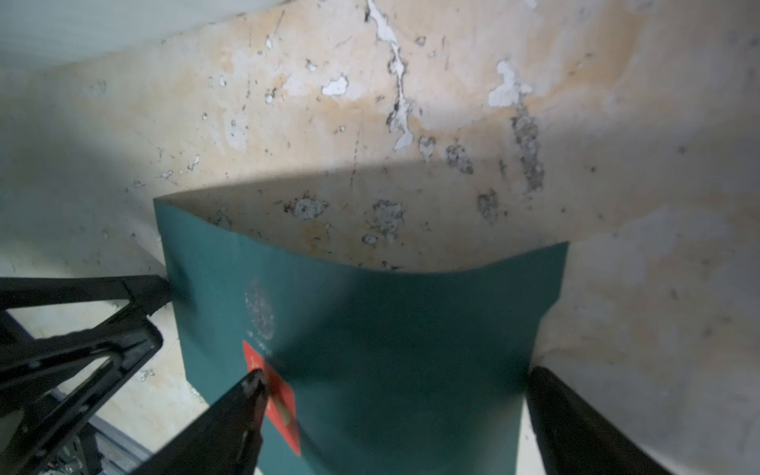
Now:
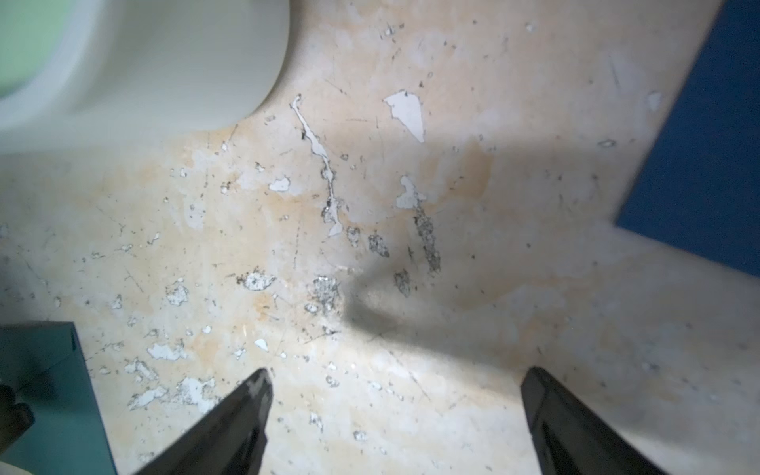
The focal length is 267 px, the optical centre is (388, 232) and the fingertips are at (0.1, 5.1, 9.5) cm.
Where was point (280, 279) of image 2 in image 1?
[333, 206]
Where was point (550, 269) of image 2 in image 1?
[711, 183]
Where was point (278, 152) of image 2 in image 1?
[334, 43]
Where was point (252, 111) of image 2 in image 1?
out of view
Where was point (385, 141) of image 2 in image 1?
[479, 11]
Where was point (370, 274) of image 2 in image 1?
[446, 197]
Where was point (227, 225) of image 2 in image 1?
[273, 142]
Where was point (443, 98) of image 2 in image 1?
out of view
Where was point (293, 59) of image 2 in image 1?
out of view
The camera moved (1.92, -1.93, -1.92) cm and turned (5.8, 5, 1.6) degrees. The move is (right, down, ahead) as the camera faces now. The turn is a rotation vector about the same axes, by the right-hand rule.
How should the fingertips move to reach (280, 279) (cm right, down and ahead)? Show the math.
Match in image 1: (333, 206)
Lens distortion: small, but non-square pixels can throw off triangulation
Depth ≈ 12.7 cm
Right of the camera = (x − centre x) × depth / focal length = (280 − 388) × 12.7 / 267 = -5.1 cm
Down from the camera = (y − centre y) × depth / focal length = (279 − 232) × 12.7 / 267 = 2.2 cm
From the fingertips = (right, down, depth) − fingertips = (-5.1, 2.2, 12.7) − (0.1, 5.1, 9.5) = (-5.2, -2.9, 3.2) cm
If I closed now, would that point be between the fingertips? no
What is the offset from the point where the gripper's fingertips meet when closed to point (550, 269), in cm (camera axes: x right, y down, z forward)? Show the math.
Match in image 1: (711, 183)
Lens distortion: small
Corrected for the turn = (711, 183) rotated by (-5.8, -5, -1.6) degrees = (654, 206)
Disparity in x = 654 − 550 = 104 px
Pixels from centre = 654 − 388 = 266 px
Depth = (focal length × move right − pixels from centre × move ahead) / disparity = (267 × 1.92 − 266 × (-1.92)) / 104 = (512.64 − (-510.72)) / 104 = 1023.36 / 104 = 9.8 cm
Right of the camera = (x − centre x) × depth / focal length = (550 − 388) × 9.8 / 267 = 5.9 cm
Down from the camera = (y − centre y) × depth / focal length = (269 − 232) × 9.8 / 267 = 1.4 cm
From the fingertips = (right, down, depth) − fingertips = (5.9, 1.4, 9.8) − (0.1, 5.1, 9.5) = (5.8, -3.7, 0.3) cm
If I closed now, would that point be between the fingertips? no
